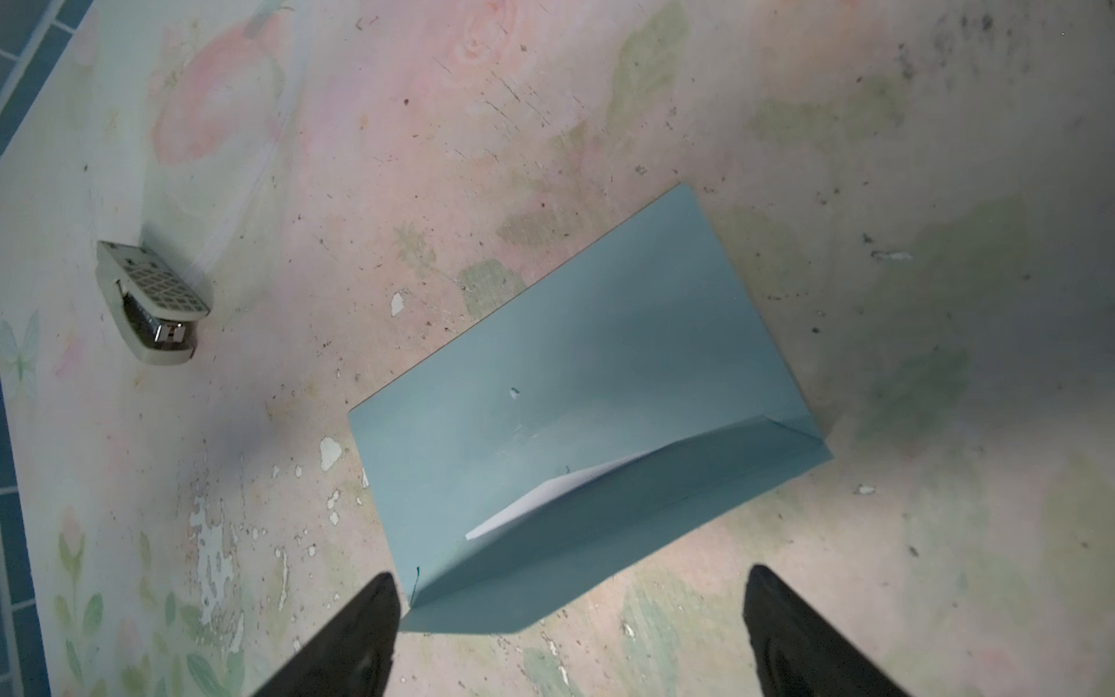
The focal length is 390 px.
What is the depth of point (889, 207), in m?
0.140
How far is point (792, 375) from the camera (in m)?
0.151
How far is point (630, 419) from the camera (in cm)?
17.4
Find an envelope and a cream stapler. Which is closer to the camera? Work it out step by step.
Envelope: at (579, 373), depth ≈ 18.3 cm
Cream stapler: at (154, 302), depth ≈ 26.9 cm
Comparison: 18.3 < 26.9
Closer: envelope
